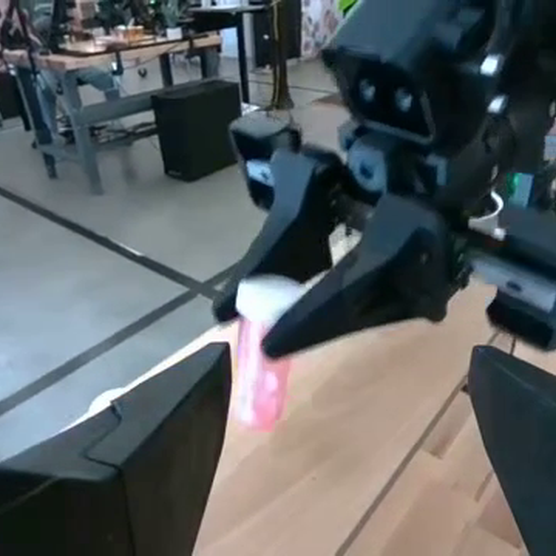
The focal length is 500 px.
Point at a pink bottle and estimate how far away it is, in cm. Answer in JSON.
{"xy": [269, 294], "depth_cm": 19.5}
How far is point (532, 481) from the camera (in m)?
0.09
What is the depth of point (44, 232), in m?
2.85
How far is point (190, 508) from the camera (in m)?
0.08
